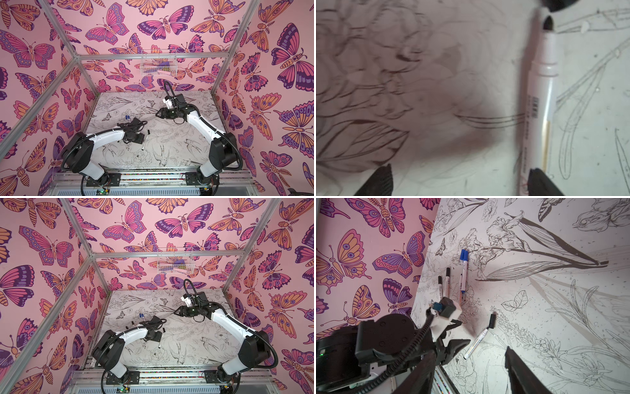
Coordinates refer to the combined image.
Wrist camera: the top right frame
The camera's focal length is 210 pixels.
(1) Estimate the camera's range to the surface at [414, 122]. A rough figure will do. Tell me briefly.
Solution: The z-distance from the camera to the surface at [414, 122] is 11 centimeters.
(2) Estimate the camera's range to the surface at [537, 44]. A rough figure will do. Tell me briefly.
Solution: The z-distance from the camera to the surface at [537, 44] is 11 centimeters.
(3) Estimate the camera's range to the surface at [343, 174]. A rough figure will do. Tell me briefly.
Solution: The z-distance from the camera to the surface at [343, 174] is 11 centimeters.
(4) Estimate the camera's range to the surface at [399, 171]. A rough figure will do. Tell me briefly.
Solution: The z-distance from the camera to the surface at [399, 171] is 12 centimeters.
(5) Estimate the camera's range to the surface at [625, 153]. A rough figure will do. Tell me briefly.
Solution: The z-distance from the camera to the surface at [625, 153] is 14 centimeters.
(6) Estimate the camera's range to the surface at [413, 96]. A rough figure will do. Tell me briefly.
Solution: The z-distance from the camera to the surface at [413, 96] is 10 centimeters.
